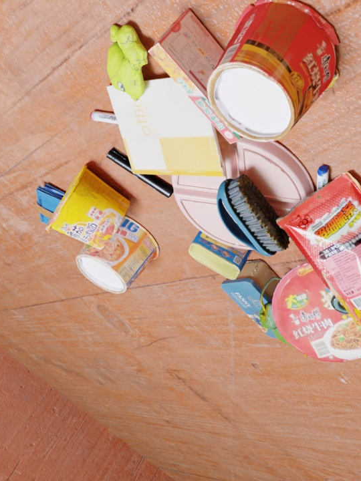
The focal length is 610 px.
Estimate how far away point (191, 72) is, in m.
0.76
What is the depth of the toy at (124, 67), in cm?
85.3
